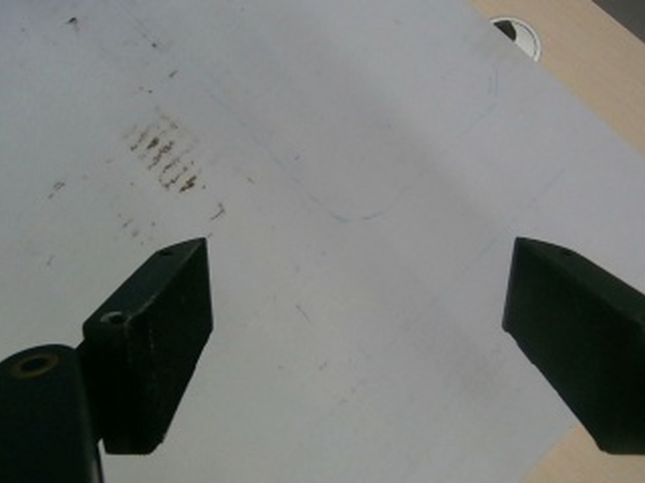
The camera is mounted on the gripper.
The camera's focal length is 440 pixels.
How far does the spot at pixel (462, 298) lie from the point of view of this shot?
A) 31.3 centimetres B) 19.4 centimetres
A
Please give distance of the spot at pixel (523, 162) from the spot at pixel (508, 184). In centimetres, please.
2.1 centimetres
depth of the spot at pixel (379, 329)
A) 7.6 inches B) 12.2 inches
B
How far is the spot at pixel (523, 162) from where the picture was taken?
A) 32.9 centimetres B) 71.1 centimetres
A
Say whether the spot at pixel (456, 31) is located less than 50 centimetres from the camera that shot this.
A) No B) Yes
B
